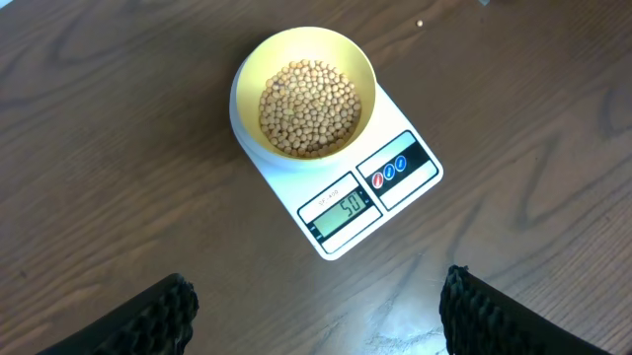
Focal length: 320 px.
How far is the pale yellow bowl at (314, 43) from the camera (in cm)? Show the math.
True size ≈ 11.8 cm
Edges: (236, 94), (374, 94)
Size in the image = 374 − 236 = 138 px
Distance = focal length × true size ÷ size in the image = 320 × 11.8 ÷ 138 = 27.4 cm
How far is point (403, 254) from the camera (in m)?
0.33
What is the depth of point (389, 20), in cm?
36.9
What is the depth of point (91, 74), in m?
0.37
